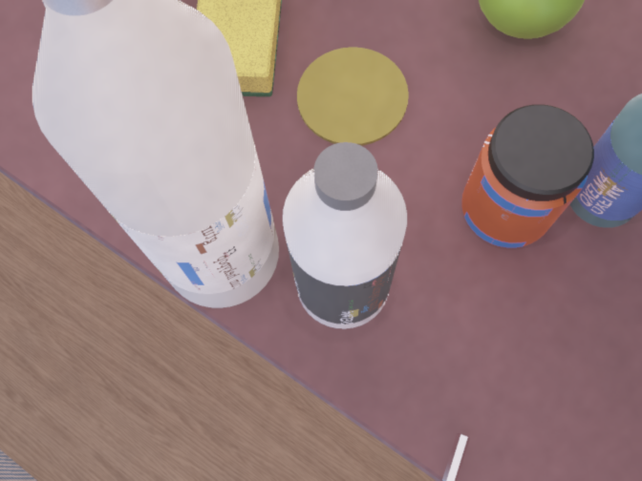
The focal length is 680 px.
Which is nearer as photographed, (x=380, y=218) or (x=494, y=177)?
(x=380, y=218)

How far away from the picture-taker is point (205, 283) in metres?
0.435

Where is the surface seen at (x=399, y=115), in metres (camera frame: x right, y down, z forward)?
(0.062, -0.099, 0.540)

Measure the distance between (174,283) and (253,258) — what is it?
6.4 cm

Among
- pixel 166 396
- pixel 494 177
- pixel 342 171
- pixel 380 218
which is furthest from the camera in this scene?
pixel 166 396

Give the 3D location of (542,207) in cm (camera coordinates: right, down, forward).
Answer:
(13.8, -2.1, 42.9)

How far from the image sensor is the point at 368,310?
17.86 inches

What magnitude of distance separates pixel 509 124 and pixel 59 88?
277 millimetres

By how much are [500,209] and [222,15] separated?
27.0 cm

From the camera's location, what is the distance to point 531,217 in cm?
44.2

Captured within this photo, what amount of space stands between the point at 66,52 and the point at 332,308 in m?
0.243

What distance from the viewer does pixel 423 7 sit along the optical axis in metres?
0.578

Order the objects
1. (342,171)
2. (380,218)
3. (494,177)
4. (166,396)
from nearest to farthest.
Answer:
1. (342,171)
2. (380,218)
3. (494,177)
4. (166,396)

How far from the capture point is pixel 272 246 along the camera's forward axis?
472mm

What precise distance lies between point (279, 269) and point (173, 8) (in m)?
0.267

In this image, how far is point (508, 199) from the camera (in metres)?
0.432

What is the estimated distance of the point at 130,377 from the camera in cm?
127.7

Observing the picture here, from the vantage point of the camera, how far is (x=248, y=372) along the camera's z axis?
127.5 centimetres

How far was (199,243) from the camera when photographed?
366 mm

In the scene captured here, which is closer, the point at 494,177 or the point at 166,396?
the point at 494,177

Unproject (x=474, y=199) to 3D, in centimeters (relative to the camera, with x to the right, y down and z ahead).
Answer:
(10.6, -2.8, 47.4)
